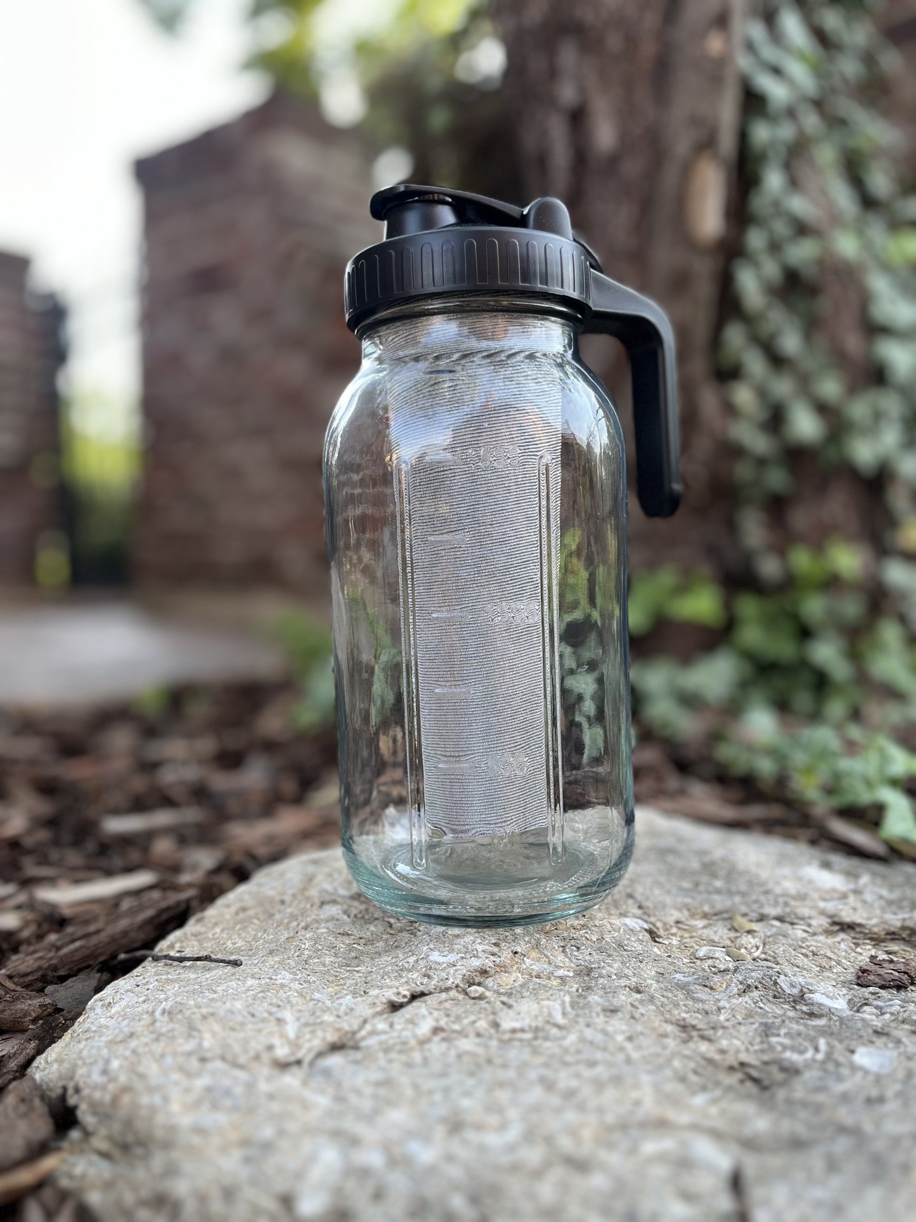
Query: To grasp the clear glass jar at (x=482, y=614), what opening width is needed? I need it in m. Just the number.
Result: 0.105
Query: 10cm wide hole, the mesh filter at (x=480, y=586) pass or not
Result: Yes.
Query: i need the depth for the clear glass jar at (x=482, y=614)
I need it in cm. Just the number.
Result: 53.5
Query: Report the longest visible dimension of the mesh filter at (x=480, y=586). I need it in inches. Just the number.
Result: 6.7
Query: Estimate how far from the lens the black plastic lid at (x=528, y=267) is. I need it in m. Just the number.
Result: 0.508
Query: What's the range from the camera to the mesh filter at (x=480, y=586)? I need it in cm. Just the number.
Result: 53.5
